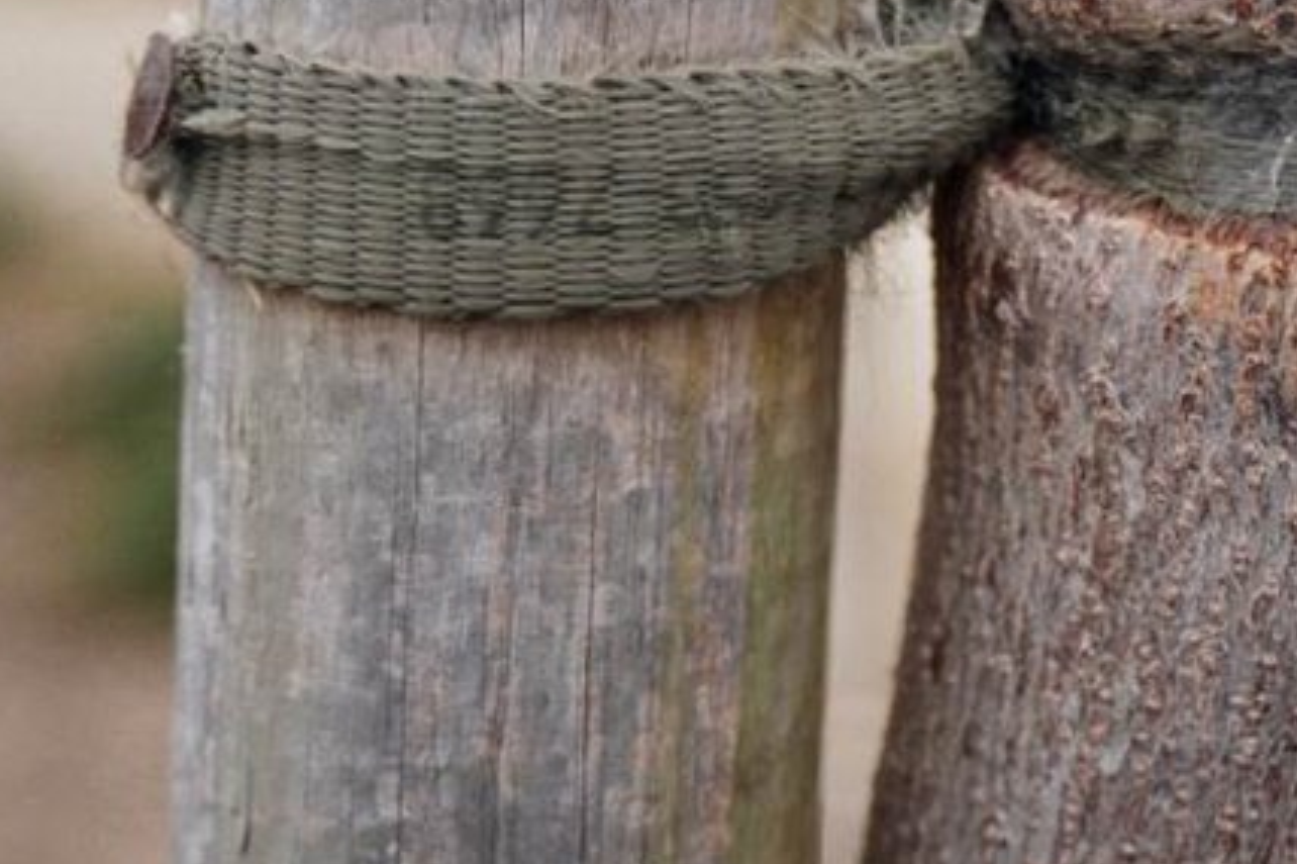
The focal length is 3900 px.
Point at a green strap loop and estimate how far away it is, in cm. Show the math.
Position in the image: (565, 165)
Edges: (140, 189), (1013, 116)
Apparent span = sqrt((1013 - 140)^2 + (189 - 116)^2) = 876 px
Real span: about 9.5 cm
Depth = focal length * real span / apparent span = 3900 * 9.5 / 876 = 42.3 cm
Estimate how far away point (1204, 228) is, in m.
0.438
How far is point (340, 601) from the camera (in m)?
0.431
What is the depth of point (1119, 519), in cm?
43.9
